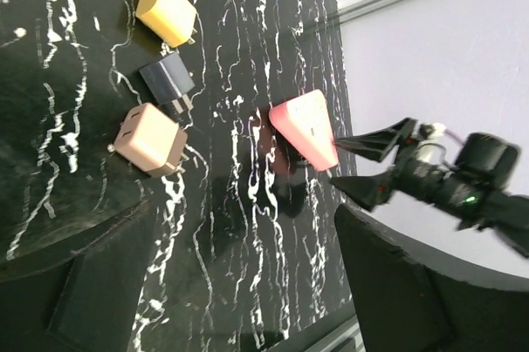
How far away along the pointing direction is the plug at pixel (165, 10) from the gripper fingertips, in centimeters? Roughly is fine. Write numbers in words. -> Twenty centimetres
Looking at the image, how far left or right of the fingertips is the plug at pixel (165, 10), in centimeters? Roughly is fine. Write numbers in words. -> Seven centimetres to the left
